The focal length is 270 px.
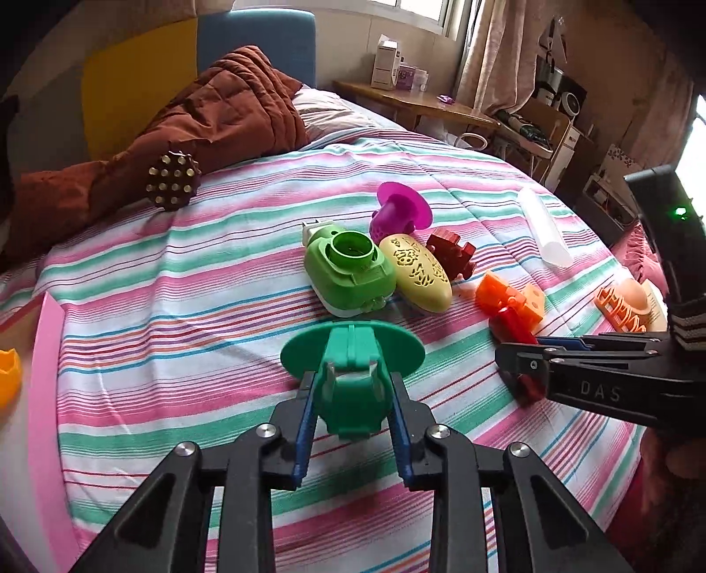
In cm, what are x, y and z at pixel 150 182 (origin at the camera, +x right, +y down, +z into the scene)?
(-20.0, -12.6, 19.3)

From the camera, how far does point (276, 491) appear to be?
108 millimetres

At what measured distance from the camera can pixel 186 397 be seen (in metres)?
0.13

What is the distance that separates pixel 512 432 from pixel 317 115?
21.49 inches

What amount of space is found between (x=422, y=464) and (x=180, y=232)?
0.26m

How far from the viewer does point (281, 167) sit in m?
0.30

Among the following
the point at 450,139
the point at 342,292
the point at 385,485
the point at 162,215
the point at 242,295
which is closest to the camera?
the point at 385,485

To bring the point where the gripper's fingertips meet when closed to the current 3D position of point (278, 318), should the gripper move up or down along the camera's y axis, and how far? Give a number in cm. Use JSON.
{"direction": "up", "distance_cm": 2.8}

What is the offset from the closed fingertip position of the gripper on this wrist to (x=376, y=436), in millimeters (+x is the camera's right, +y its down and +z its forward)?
(14, 33, 2)

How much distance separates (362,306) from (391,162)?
0.26 m

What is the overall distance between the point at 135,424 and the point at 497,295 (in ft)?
0.86

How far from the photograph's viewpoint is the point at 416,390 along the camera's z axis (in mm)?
152

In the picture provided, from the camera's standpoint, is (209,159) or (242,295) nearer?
(242,295)

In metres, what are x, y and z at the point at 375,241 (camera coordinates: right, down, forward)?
(0.020, -0.055, 0.218)

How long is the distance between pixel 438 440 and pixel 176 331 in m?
0.17

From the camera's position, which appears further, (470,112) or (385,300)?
(470,112)

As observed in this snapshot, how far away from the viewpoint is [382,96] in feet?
2.19

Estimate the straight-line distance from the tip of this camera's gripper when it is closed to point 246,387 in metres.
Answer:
0.06

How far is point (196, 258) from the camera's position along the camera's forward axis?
194mm

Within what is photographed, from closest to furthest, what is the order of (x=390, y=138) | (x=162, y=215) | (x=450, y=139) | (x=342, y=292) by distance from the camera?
(x=342, y=292)
(x=162, y=215)
(x=390, y=138)
(x=450, y=139)

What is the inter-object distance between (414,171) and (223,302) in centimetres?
30.3

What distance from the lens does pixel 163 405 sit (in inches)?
4.80

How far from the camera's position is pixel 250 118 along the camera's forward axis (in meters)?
0.28

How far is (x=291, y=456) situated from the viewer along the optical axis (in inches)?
2.70

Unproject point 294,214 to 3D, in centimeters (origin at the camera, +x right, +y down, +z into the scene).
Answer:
(-5.2, -8.7, 23.9)

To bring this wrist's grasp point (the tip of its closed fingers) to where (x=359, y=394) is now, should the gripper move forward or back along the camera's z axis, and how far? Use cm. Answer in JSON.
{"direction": "back", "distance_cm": 4.0}
